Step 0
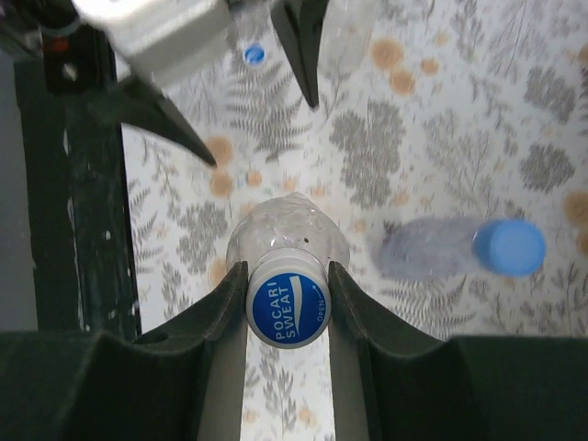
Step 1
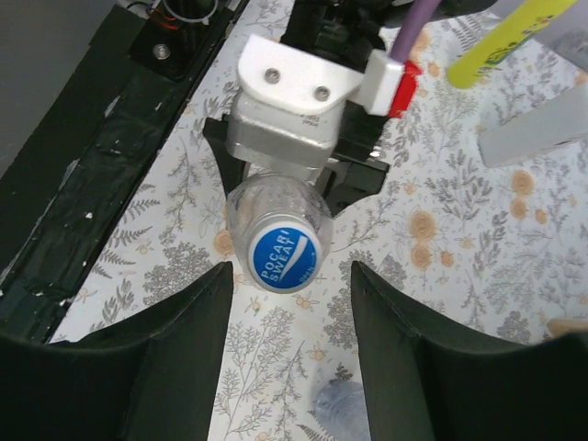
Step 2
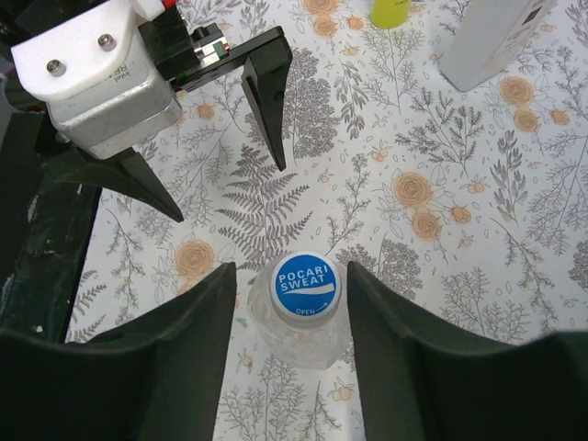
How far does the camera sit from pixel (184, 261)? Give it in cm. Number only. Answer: 36.4
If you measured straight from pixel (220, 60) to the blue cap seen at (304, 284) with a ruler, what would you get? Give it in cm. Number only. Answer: 12.0
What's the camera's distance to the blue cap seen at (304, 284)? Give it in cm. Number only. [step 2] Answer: 14.1
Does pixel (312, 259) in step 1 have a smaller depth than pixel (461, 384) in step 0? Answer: Nope
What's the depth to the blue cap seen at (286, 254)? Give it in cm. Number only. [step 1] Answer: 13.4
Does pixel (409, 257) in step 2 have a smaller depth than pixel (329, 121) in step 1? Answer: Nope
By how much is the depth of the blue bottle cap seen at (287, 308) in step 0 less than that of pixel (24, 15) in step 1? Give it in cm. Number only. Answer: 28.4
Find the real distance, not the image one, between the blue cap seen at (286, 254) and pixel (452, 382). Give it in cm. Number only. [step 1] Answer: 8.5
